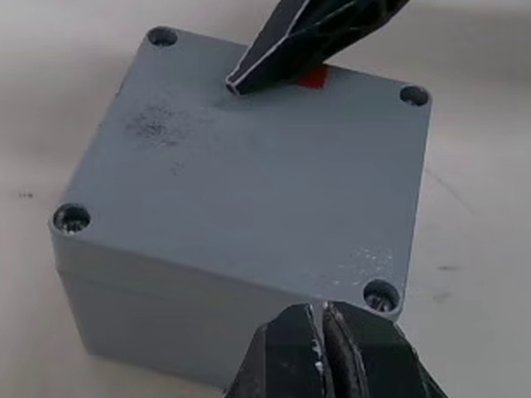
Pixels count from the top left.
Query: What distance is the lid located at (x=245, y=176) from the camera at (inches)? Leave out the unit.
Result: 6
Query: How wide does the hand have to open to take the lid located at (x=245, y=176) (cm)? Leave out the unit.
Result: 7
